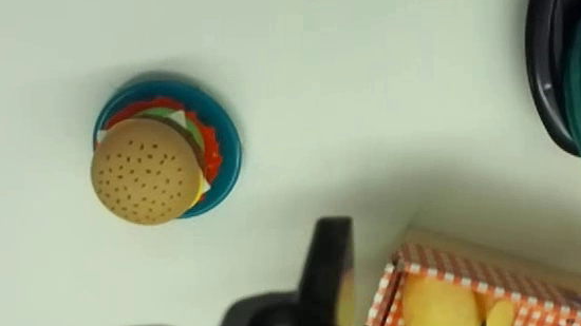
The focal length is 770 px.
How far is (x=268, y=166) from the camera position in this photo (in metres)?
0.546

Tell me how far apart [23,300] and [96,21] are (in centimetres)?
22.0

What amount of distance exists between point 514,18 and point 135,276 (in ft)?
1.073

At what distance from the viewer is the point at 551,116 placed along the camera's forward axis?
0.476 m

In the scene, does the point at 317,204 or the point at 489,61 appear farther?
the point at 317,204

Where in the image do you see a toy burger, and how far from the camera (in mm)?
(149, 168), 486 mm

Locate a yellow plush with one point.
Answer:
(442, 322)

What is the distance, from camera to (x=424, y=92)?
1.688 ft

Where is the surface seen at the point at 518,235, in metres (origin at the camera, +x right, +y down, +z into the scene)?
(0.164, 0.053, 0.544)

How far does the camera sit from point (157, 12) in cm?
51.6

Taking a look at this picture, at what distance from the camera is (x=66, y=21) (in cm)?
52.5

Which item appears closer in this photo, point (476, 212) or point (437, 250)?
point (437, 250)

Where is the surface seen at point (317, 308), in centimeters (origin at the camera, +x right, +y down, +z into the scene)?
(0.4, 2.3, 12.3)

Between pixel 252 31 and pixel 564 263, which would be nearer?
pixel 252 31

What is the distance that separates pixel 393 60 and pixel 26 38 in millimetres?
238

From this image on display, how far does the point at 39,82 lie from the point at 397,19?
9.46 inches

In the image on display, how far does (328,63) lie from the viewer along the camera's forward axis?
1.690 feet

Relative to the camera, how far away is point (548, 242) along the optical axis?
544 mm

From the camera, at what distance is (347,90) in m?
0.520
